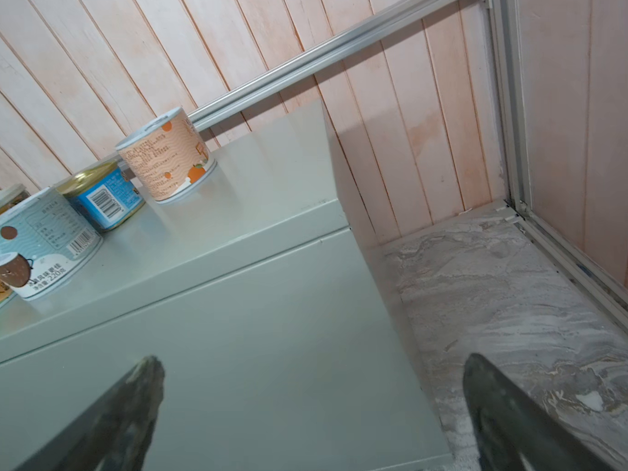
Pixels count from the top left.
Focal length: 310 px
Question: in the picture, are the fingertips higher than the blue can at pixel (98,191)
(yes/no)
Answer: No

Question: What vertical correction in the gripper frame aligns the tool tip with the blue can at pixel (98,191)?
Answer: Down by 4.4 cm

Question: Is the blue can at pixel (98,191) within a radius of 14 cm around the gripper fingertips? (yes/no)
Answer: No

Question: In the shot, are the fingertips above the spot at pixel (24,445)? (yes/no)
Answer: Yes

